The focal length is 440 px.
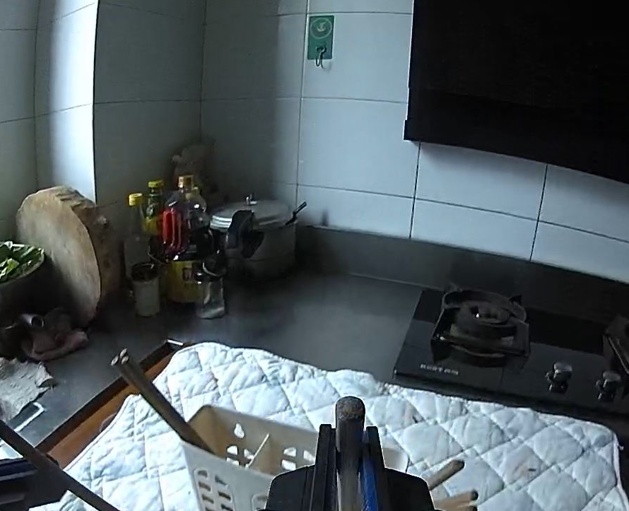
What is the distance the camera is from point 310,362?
771mm

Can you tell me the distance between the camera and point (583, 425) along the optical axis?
54.3 centimetres

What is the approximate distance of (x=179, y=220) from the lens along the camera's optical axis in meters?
0.918

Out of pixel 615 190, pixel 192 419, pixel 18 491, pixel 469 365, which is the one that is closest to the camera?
pixel 18 491

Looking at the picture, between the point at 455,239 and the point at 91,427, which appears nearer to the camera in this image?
the point at 91,427

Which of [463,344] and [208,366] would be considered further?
[463,344]

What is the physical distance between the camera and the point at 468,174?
1051mm

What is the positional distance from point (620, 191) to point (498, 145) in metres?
0.353

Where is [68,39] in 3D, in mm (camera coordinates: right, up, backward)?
(-594, 549, -843)

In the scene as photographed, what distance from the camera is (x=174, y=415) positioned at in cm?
32.6

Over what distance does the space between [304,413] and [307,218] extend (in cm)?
73.2

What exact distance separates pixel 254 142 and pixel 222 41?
0.340 m

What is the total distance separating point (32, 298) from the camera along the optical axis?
2.544 feet

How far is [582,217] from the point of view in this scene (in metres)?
0.965

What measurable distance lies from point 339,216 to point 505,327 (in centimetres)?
56.1

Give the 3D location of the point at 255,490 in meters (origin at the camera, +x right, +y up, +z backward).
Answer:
(-0.050, -0.187, -0.312)

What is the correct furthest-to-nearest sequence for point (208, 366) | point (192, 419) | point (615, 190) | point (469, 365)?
point (615, 190), point (469, 365), point (208, 366), point (192, 419)

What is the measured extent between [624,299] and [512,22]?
0.756 metres

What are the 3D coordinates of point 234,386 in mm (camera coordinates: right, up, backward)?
(-126, -201, -647)

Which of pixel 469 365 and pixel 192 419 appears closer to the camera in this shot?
pixel 192 419

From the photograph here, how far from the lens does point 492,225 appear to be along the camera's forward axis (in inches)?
41.84

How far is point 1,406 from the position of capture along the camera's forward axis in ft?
1.942

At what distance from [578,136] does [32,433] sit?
1.230 metres
